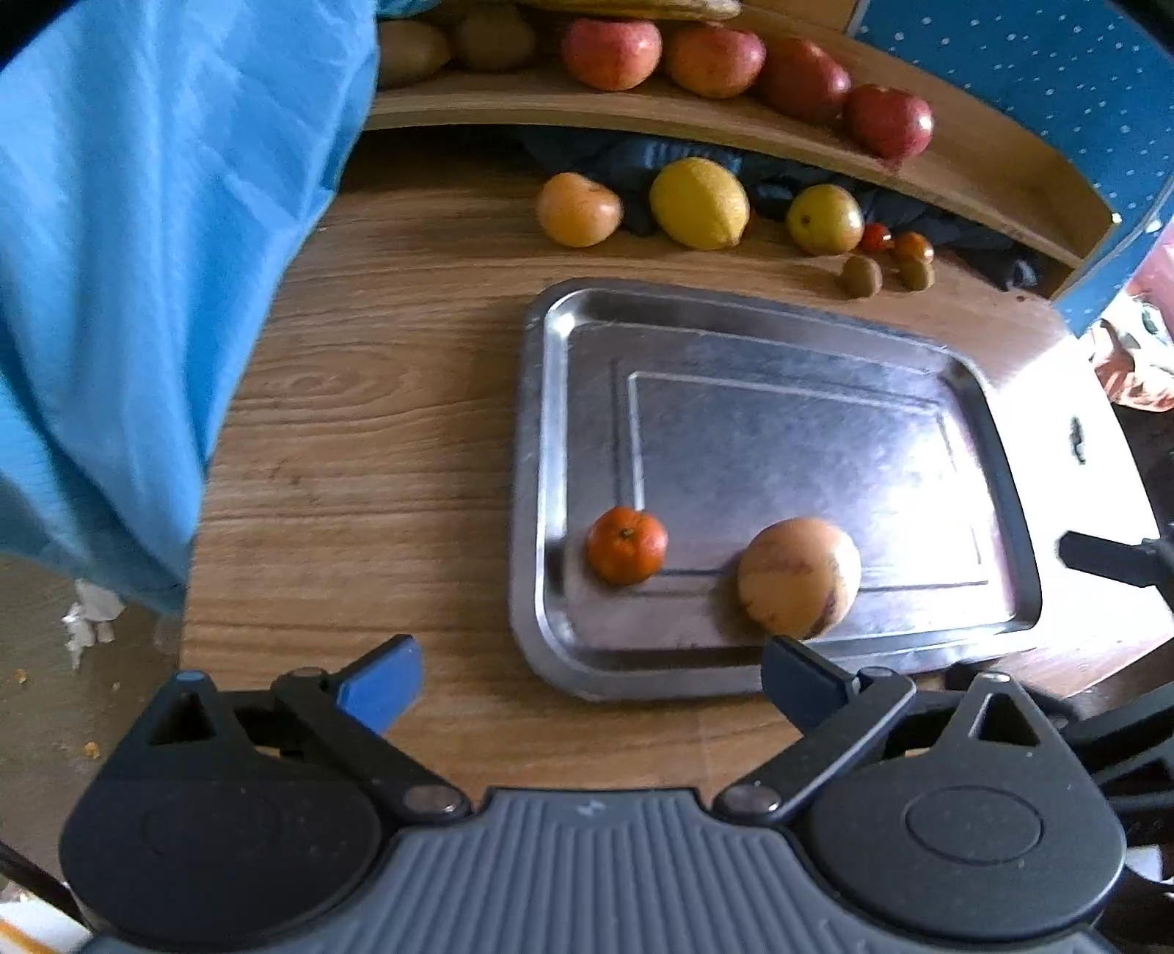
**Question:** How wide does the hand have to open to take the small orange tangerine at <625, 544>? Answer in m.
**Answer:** 0.031 m

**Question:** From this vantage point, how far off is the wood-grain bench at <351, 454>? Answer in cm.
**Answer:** 22.4 cm

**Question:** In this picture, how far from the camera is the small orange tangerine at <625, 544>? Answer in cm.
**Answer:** 20.2 cm

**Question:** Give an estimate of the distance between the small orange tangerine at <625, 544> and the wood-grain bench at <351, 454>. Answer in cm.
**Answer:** 12.7 cm

